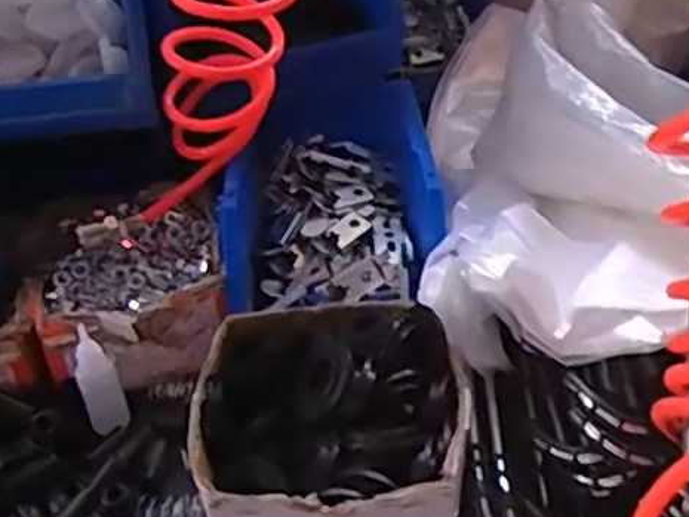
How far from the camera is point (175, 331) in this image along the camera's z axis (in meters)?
0.57

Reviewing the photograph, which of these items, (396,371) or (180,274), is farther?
(180,274)

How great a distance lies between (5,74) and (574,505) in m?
0.51

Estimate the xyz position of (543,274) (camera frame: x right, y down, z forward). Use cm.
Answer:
(11.0, 0.9, 48.0)

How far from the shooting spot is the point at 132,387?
587mm

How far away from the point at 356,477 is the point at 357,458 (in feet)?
0.04

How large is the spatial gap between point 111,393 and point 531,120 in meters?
0.33

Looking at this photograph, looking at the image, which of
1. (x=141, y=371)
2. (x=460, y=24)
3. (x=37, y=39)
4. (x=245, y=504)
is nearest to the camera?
(x=245, y=504)

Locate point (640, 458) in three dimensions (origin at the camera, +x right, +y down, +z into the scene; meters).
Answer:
(0.148, 0.100, 0.444)

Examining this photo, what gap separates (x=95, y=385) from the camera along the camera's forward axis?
1.817ft

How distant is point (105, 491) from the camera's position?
0.50 metres

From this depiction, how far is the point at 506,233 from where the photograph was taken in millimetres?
498

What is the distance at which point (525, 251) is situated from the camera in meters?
0.49

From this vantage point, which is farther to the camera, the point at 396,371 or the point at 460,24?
the point at 460,24

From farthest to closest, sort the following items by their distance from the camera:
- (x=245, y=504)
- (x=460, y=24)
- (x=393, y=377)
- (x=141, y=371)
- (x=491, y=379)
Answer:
1. (x=460, y=24)
2. (x=141, y=371)
3. (x=491, y=379)
4. (x=393, y=377)
5. (x=245, y=504)

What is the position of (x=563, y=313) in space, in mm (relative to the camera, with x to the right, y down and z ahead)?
(119, 29, 473)

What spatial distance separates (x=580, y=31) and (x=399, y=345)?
0.29 m

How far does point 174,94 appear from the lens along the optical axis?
2.101 feet

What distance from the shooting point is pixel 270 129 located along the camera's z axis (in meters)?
0.70

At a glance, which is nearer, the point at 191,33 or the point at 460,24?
the point at 191,33

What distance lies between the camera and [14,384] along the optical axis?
56.1cm

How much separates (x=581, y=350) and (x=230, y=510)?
0.20 m

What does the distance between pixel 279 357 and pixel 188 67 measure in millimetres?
218
